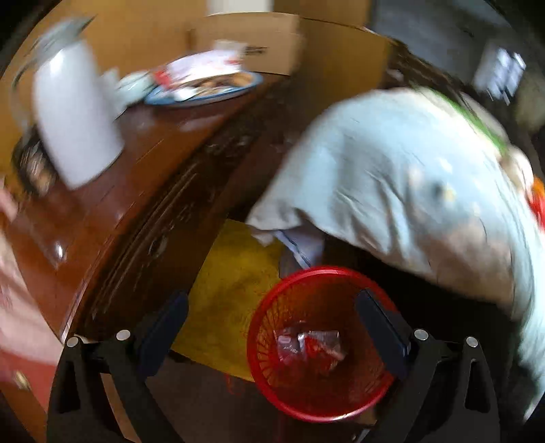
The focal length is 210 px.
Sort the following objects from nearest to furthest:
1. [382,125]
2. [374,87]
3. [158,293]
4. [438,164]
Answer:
[438,164]
[382,125]
[158,293]
[374,87]

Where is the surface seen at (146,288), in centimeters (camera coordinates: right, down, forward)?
(-21.3, 9.5, 29.8)

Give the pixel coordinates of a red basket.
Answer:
(320, 344)

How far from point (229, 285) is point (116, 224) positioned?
28.5 cm

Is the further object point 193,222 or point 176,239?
point 193,222

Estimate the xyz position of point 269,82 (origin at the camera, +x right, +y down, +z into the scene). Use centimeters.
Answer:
(-1.3, -47.5, 54.7)

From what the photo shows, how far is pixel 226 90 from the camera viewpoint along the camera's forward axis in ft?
1.380

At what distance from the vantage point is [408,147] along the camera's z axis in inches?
6.55

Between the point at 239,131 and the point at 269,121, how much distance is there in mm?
246

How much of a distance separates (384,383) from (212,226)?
46.7 centimetres

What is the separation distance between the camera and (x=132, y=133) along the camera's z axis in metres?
0.335

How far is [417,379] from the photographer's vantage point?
0.041 metres

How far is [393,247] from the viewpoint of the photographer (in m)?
0.210

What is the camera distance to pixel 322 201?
0.748 feet

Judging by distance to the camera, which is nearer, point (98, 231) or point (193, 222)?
point (98, 231)

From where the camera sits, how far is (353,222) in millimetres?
224

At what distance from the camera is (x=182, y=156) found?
11.71 inches

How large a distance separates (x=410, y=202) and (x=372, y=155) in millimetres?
60
